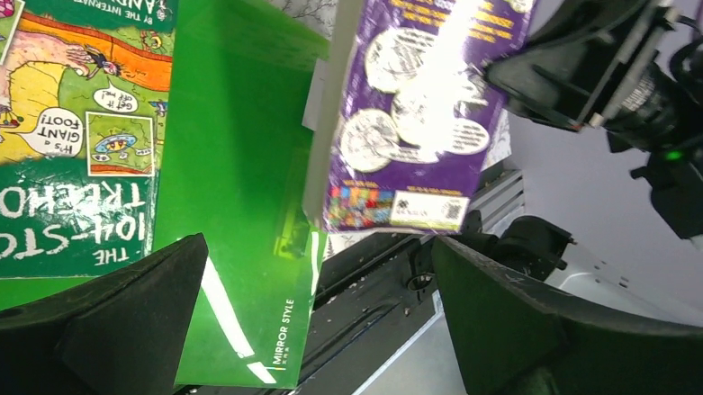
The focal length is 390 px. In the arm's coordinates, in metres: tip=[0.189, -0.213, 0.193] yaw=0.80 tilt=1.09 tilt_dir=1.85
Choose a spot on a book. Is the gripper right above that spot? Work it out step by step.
Book: pixel (412, 105)
Where the gripper would land: (152, 221)
Error right in the image ≈ 0.119 m
Error up in the image ≈ 0.079 m
Image right, in the arm's axes = (cos(yaw), sin(yaw)) = (cos(0.80), sin(0.80)) = (0.697, 0.717)
Image up, in the arm's axes = (-sin(yaw), cos(yaw)) = (-0.717, 0.697)
Move = error right × image right + error up × image up = 0.119 × (0.697, 0.717) + 0.079 × (-0.717, 0.697) = (0.026, 0.140) m
New position = tip + move = (0.189, -0.213) + (0.026, 0.140) = (0.215, -0.073) m
Length of the move = √(0.026² + 0.140²) = 0.142 m
Lined up (within 0.02 m)? 0.142 ≥ 0.02, so no
